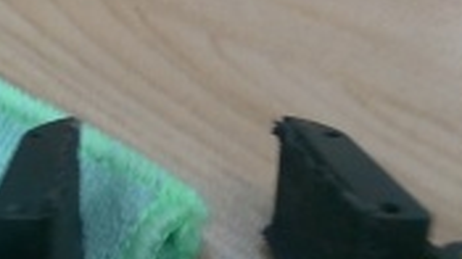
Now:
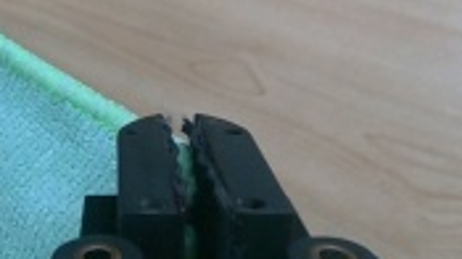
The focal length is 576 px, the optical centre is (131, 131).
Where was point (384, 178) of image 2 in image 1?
out of view
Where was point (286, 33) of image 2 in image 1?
out of view
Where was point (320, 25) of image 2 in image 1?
out of view
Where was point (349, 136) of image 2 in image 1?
out of view
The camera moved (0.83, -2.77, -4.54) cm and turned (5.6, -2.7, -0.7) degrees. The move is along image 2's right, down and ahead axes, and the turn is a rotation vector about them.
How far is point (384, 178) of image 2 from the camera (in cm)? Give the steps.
Match in image 1: out of view, so can't triangulate
Depth ≈ 18.0 cm
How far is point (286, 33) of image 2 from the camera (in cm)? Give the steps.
Match in image 1: out of view, so can't triangulate
Depth ≈ 22.6 cm
